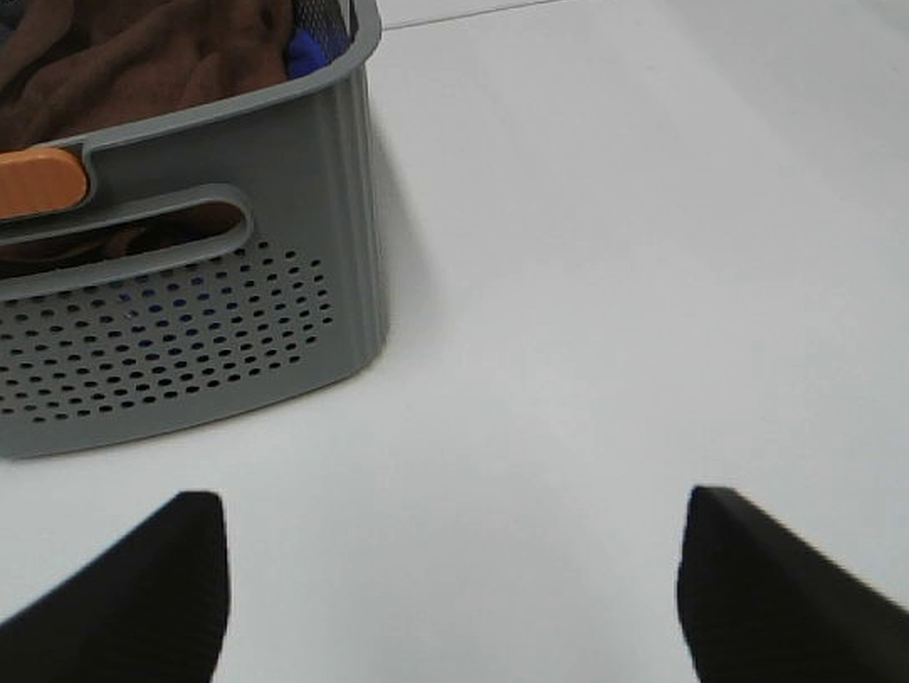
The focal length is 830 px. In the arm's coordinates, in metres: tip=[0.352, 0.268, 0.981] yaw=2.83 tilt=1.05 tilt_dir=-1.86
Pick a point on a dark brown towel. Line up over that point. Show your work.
Dark brown towel: pixel (136, 54)
Where the gripper would land: below the image
Error right in the image ≈ -0.182 m
Error up in the image ≈ 0.378 m
Image right, in the arm's axes = (cos(yaw), sin(yaw)) = (cos(2.83), sin(2.83)) = (-0.952, 0.307)
Image up, in the arm's axes = (-sin(yaw), cos(yaw)) = (-0.307, -0.952)
Move = error right × image right + error up × image up = -0.182 × (-0.952, 0.307) + 0.378 × (-0.307, -0.952) = (0.057, -0.416) m
Goal = tip + move = (0.352, 0.268) + (0.057, -0.416) = (0.409, -0.148) m
Length of the move = √(0.057² + (-0.416)²) = 0.420 m
Lined up already (within 0.02 m)? 0.420 ≥ 0.02, so no
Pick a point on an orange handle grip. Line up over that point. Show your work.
Orange handle grip: pixel (0, 185)
Where the gripper would land: below the image
Error right in the image ≈ -0.158 m
Error up in the image ≈ 0.174 m
Image right, in the arm's axes = (cos(yaw), sin(yaw)) = (cos(2.83), sin(2.83)) = (-0.952, 0.307)
Image up, in the arm's axes = (-sin(yaw), cos(yaw)) = (-0.307, -0.952)
Move = error right × image right + error up × image up = -0.158 × (-0.952, 0.307) + 0.174 × (-0.307, -0.952) = (0.097, -0.214) m
Goal = tip + move = (0.352, 0.268) + (0.097, -0.214) = (0.449, 0.054) m
Length of the move = √(0.097² + (-0.214)²) = 0.235 m
Lined up already (within 0.02 m)? 0.235 ≥ 0.02, so no
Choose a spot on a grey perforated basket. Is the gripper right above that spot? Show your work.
Grey perforated basket: pixel (170, 349)
Where the gripper would land: below the image
Error right in the image ≈ -0.132 m
Error up in the image ≈ 0.188 m
Image right, in the arm's axes = (cos(yaw), sin(yaw)) = (cos(2.83), sin(2.83)) = (-0.952, 0.307)
Image up, in the arm's axes = (-sin(yaw), cos(yaw)) = (-0.307, -0.952)
Move = error right × image right + error up × image up = -0.132 × (-0.952, 0.307) + 0.188 × (-0.307, -0.952) = (0.068, -0.220) m
Goal = tip + move = (0.352, 0.268) + (0.068, -0.220) = (0.420, 0.048) m
Length of the move = √(0.068² + (-0.220)²) = 0.230 m
Lined up (within 0.02 m)? 0.230 ≥ 0.02, so no
